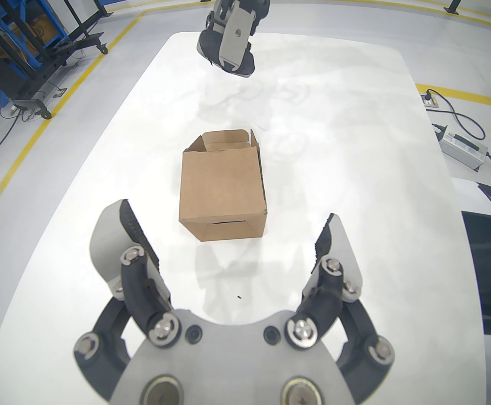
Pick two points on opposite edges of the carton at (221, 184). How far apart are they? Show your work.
Physical size ≈ 8.1 cm
Endpoints: (180, 188), (263, 182)
Apparent size = √((263 − 180)² + (188 − 182)²) = 83 px
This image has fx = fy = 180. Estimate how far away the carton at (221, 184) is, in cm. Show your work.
Depth = focal length × physical size ÷ apparent size = 180 × 8.1 ÷ 83 = 17.6 cm
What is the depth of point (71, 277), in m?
0.23
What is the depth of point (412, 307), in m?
0.19
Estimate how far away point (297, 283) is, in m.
0.21
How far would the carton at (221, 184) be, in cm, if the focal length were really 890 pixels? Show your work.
Depth = focal length × physical size ÷ apparent size = 890 × 8.1 ÷ 83 = 86.9 cm
